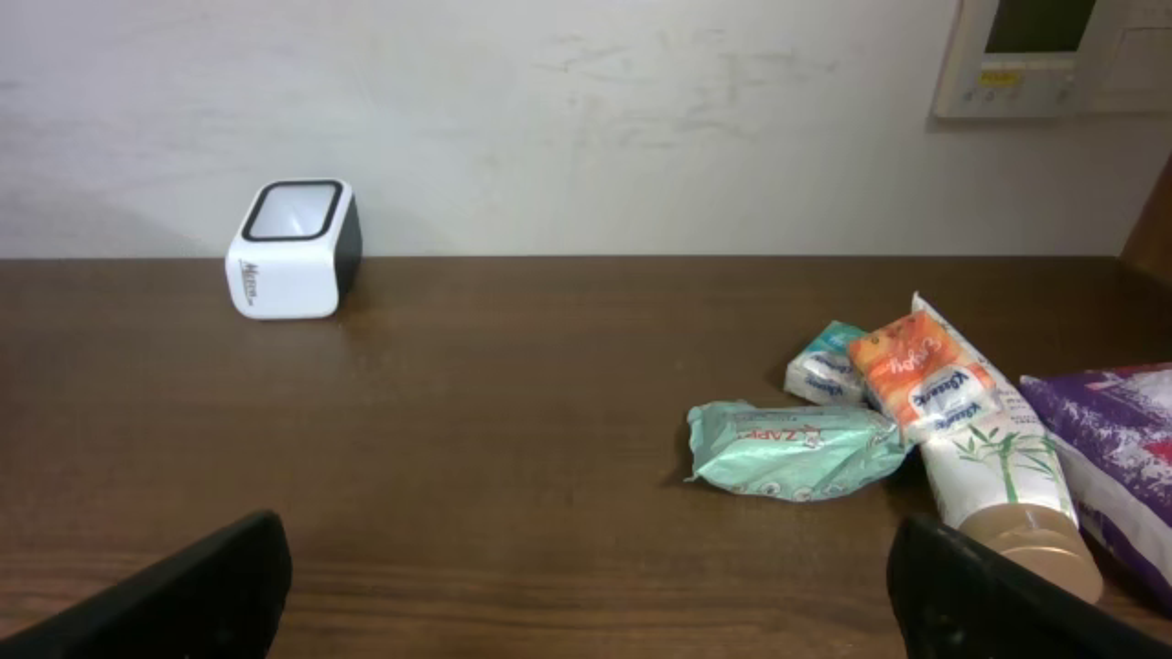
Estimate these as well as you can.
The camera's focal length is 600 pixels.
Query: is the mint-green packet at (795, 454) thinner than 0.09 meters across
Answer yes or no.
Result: yes
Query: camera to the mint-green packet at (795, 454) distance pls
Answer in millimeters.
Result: around 313 millimeters
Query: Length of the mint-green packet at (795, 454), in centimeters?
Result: around 11.0 centimeters
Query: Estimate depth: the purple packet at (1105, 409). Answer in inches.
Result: around 12.0 inches
